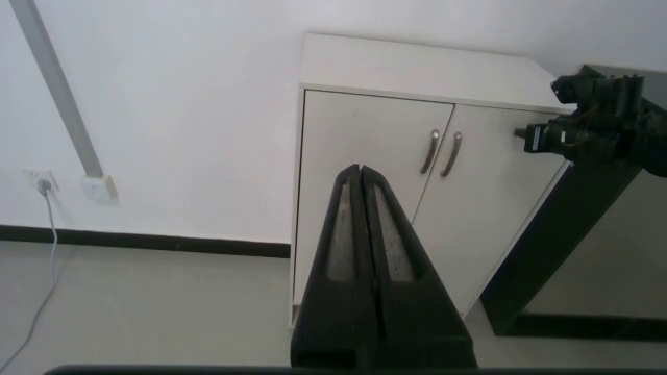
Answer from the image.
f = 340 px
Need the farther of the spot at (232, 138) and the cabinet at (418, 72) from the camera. spot at (232, 138)
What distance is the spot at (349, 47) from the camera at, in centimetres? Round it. 63
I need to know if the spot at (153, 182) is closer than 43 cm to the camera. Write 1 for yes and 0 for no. 0
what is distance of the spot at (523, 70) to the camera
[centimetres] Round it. 65
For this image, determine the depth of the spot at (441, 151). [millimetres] 557
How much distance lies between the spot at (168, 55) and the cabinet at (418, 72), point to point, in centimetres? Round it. 51
